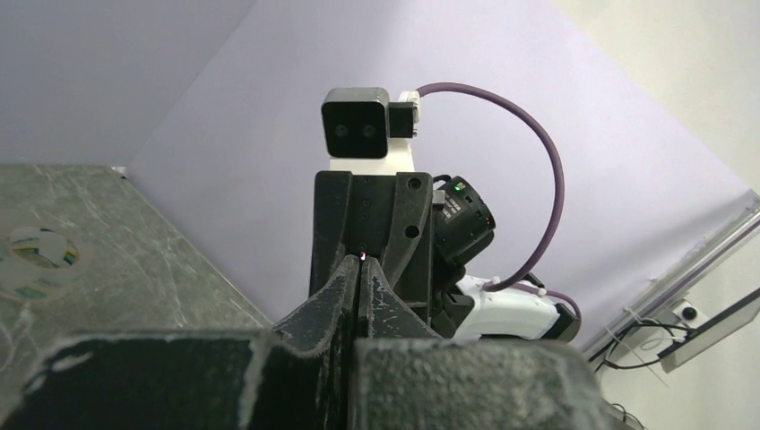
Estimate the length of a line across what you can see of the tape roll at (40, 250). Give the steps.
Actual size ≈ 10.2 cm
Edges: (42, 225), (42, 300)
Size in pixels = 300 − 225 = 75 px
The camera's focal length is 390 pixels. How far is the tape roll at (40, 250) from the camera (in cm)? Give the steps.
Depth = focal length × actual size ÷ size in pixels = 390 × 10.2 ÷ 75 = 53.0 cm
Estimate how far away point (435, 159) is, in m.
0.811
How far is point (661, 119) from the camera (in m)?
0.756
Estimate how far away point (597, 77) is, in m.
0.762
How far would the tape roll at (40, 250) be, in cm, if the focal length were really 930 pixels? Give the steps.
Depth = focal length × actual size ÷ size in pixels = 930 × 10.2 ÷ 75 = 126.5 cm
